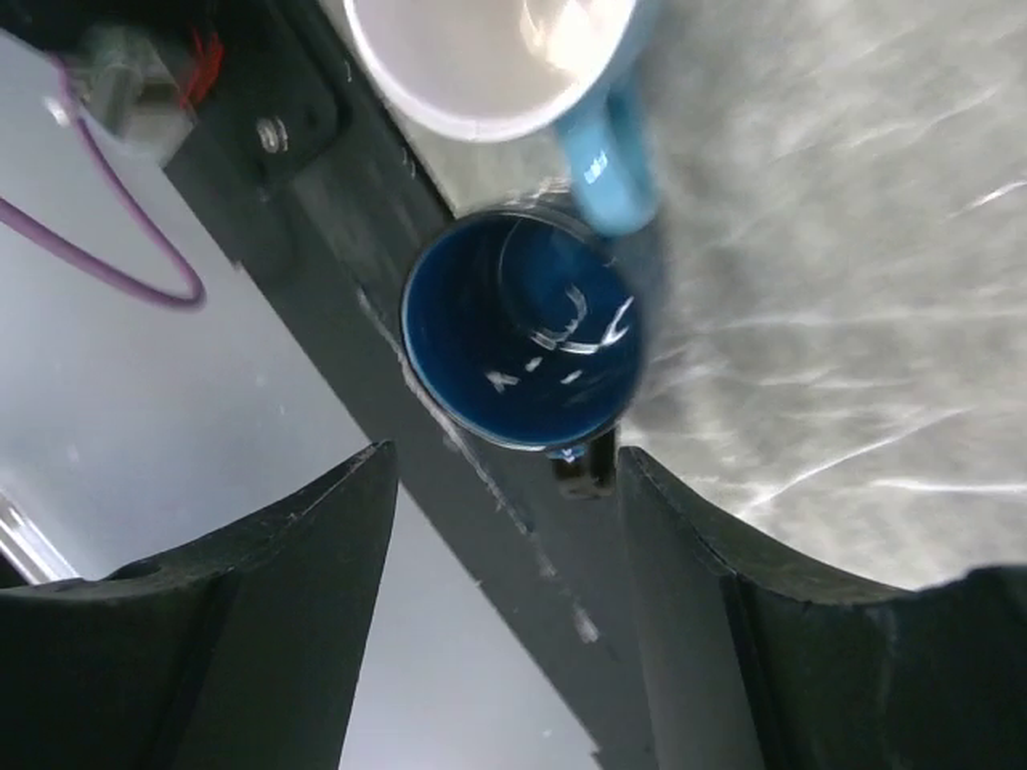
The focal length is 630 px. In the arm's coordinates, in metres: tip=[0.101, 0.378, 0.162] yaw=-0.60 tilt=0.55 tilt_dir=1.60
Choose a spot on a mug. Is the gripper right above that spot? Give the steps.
Mug: at (478, 71)
Going straight down, the gripper lands at: (632, 287)
Offset right in the image ≈ -0.037 m
Offset up in the image ≈ 0.085 m
Image right, in the arm's axes = (cos(yaw), sin(yaw)) = (cos(-0.60), sin(-0.60)) = (0.825, -0.565)
Image up, in the arm's axes = (-sin(yaw), cos(yaw)) = (0.565, 0.825)
Move = offset right × image right + offset up × image up = -0.037 × (0.825, -0.565) + 0.085 × (0.565, 0.825) = (0.018, 0.091) m
Goal = tip + move = (0.101, 0.378) + (0.018, 0.091) = (0.119, 0.469) m
Distance to move = √(0.018² + 0.091²) = 0.093 m
Lined up (within 0.02 m)? 0.093 ≥ 0.02, so no
